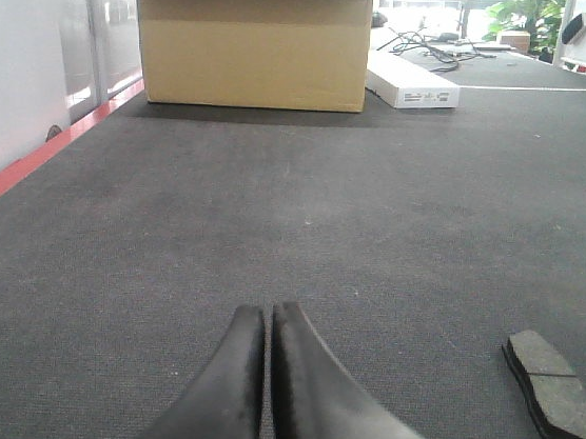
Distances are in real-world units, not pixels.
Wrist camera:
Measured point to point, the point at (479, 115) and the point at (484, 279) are 0.694 m apart.
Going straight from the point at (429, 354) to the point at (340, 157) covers 0.462 m.
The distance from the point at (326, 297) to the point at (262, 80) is 0.708 m.
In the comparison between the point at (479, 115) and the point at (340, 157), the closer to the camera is the point at (340, 157).
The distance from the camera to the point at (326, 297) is 0.451 m.
